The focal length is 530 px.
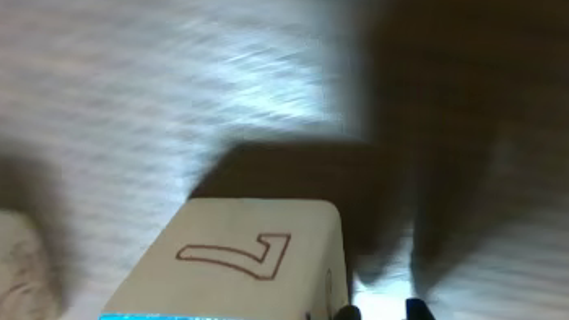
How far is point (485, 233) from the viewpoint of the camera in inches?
3.53

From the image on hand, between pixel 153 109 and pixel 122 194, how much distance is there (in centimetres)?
2.0

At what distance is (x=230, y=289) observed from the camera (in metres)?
0.084

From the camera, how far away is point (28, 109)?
102 millimetres

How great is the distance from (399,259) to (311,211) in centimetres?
1.9

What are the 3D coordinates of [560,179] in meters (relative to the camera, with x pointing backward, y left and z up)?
(-0.081, -0.046, -0.003)

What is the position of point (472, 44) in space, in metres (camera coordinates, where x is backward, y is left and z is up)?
(-0.075, -0.028, 0.017)

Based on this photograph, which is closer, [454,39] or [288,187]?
[454,39]

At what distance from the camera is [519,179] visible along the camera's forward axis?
0.273 feet

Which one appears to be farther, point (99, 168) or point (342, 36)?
point (99, 168)

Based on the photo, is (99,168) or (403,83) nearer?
(403,83)

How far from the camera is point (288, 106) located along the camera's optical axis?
0.290 feet

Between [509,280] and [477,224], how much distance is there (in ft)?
0.046

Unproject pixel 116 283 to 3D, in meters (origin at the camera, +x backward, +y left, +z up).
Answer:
(-0.118, 0.035, -0.026)

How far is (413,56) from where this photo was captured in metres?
0.079

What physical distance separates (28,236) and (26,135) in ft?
0.074

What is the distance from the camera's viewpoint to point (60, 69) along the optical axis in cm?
9.6

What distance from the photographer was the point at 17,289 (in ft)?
0.368

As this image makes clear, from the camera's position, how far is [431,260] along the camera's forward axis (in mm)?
95
